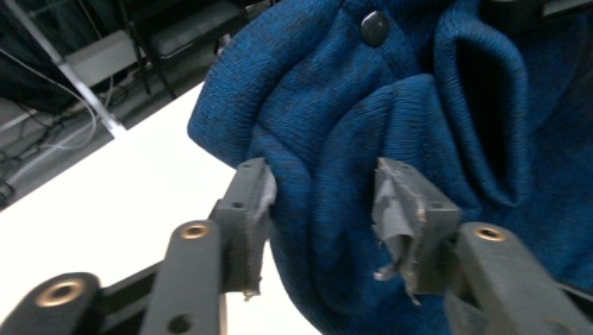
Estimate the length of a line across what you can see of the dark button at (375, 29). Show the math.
Physical size ≈ 1.2 cm
Opposite edges: (361, 29), (388, 29)
Apparent size = 388 - 361 = 27 px
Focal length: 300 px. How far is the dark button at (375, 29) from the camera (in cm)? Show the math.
Distance from the camera = focal length × physical size / apparent size = 300 × 1.2 / 27 = 13.3 cm
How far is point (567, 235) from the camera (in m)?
0.18
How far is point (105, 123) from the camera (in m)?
1.61
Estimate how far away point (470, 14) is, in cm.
12.6
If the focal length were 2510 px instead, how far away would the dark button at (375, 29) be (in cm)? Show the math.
Distance from the camera = focal length × physical size / apparent size = 2510 × 1.2 / 27 = 111.6 cm
